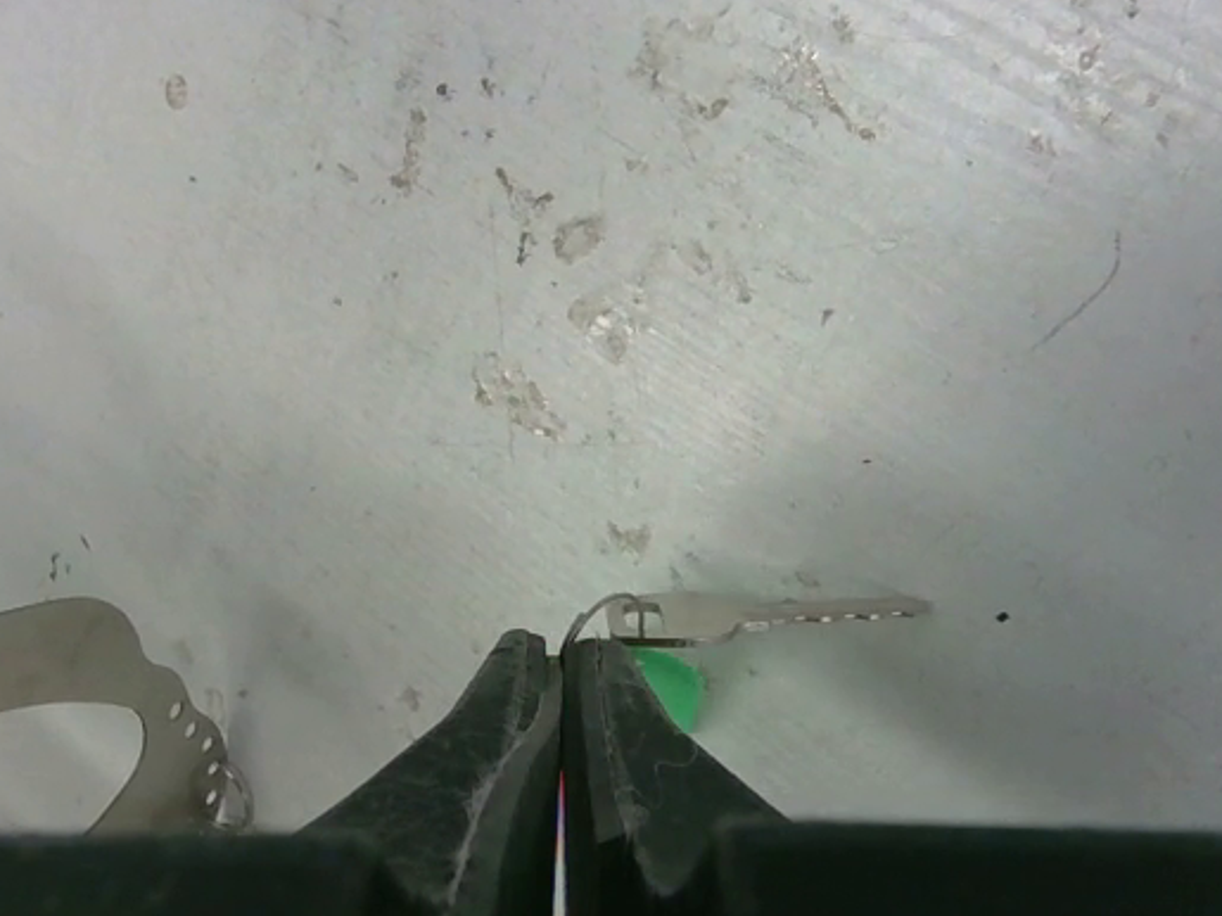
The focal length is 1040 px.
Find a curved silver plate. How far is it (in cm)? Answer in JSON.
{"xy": [53, 653], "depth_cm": 20.4}
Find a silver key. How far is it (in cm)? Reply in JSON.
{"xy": [675, 618], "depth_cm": 19.3}
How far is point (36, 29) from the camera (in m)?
0.231
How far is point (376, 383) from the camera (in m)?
0.212
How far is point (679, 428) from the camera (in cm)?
18.5
